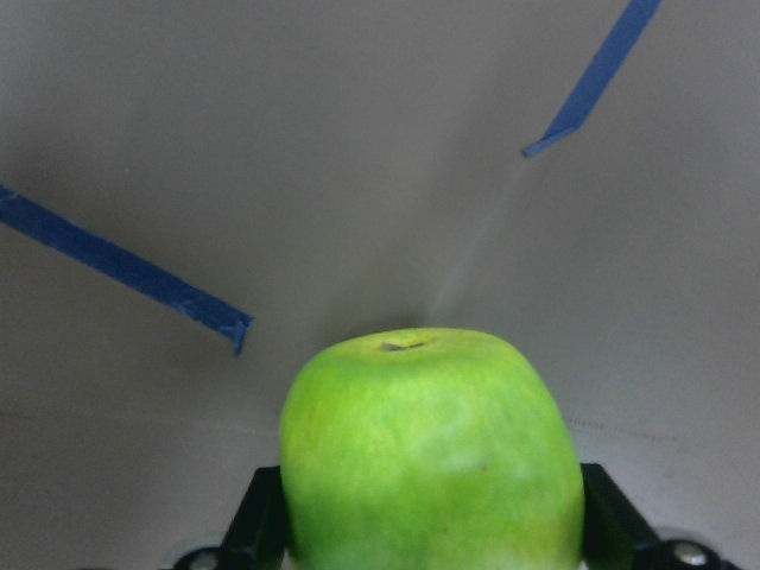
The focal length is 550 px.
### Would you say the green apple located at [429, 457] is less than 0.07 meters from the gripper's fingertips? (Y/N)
Y

